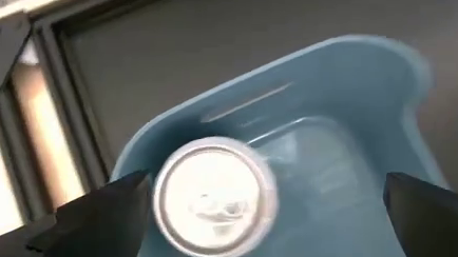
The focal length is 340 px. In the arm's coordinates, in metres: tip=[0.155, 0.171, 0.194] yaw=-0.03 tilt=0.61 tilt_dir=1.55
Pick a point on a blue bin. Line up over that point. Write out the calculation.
Blue bin: at (320, 109)
Going straight down, the gripper lands at: (260, 201)
Gap right in the image ≈ 0.057 m
Gap up in the image ≈ 0.082 m
Image right, in the arm's axes = (cos(yaw), sin(yaw)) = (cos(-0.03), sin(-0.03)) = (1.000, -0.030)
Image up, in the arm's axes = (-sin(yaw), cos(yaw)) = (0.030, 1.000)
Move = gap right * image right + gap up * image up = 0.057 * (1.000, -0.030) + 0.082 * (0.030, 1.000) = (0.059, 0.080) m
Target = tip + move = (0.155, 0.171) + (0.059, 0.080) = (0.214, 0.251) m
Distance to move = sqrt(0.059^2 + 0.080^2) = 0.099 m
Lined up to begin with (within 0.02 m)? 0.099 >= 0.02, so no
